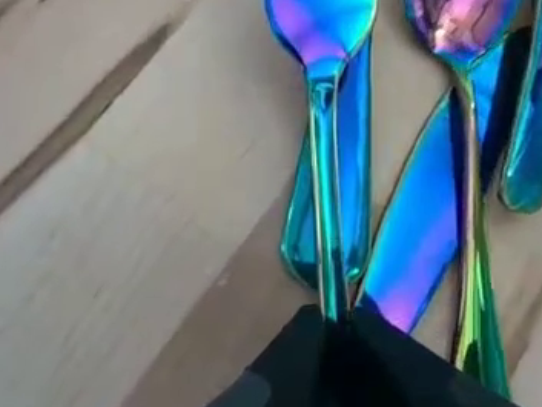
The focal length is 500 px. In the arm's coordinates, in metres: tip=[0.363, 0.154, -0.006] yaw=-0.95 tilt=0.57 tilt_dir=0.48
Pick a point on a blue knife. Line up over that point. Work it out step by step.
Blue knife: at (413, 232)
Spot straight below the gripper: (335, 329)
Offset right in the image ≈ 0.016 m
Offset up in the image ≈ 0.021 m
Image right, in the arm's axes = (cos(yaw), sin(yaw)) = (cos(-0.95), sin(-0.95)) = (0.582, -0.813)
Image up, in the arm's axes = (-sin(yaw), cos(yaw)) = (0.813, 0.582)
Move = offset right × image right + offset up × image up = 0.016 × (0.582, -0.813) + 0.021 × (0.813, 0.582) = (0.026, -0.001) m
Target = tip + move = (0.363, 0.154) + (0.026, -0.001) = (0.389, 0.153) m
Distance to move = √(0.026² + (-0.001)²) = 0.026 m
Lined up before the move (within 0.02 m)? 0.026 ≥ 0.02, so no
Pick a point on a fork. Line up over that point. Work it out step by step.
Fork: at (320, 62)
Spot straight below the gripper: (335, 329)
Offset right in the image ≈ -0.007 m
Offset up in the image ≈ 0.054 m
Image right, in the arm's axes = (cos(yaw), sin(yaw)) = (cos(-0.95), sin(-0.95)) = (0.582, -0.813)
Image up, in the arm's axes = (-sin(yaw), cos(yaw)) = (0.813, 0.582)
Move = offset right × image right + offset up × image up = -0.007 × (0.582, -0.813) + 0.054 × (0.813, 0.582) = (0.040, 0.037) m
Target = tip + move = (0.363, 0.154) + (0.040, 0.037) = (0.403, 0.191) m
Distance to move = √(0.040² + 0.037²) = 0.054 m
Lined up before the move (within 0.02 m)? 0.054 ≥ 0.02, so no
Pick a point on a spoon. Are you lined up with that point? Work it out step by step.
Spoon: at (464, 31)
Spot straight below the gripper: (335, 329)
Offset right in the image ≈ 0.029 m
Offset up in the image ≈ 0.069 m
Image right, in the arm's axes = (cos(yaw), sin(yaw)) = (cos(-0.95), sin(-0.95)) = (0.582, -0.813)
Image up, in the arm's axes = (-sin(yaw), cos(yaw)) = (0.813, 0.582)
Move = offset right × image right + offset up × image up = 0.029 × (0.582, -0.813) + 0.069 × (0.813, 0.582) = (0.073, 0.017) m
Target = tip + move = (0.363, 0.154) + (0.073, 0.017) = (0.436, 0.171) m
Distance to move = √(0.073² + 0.017²) = 0.075 m
Lined up (within 0.02 m)? 0.075 ≥ 0.02, so no
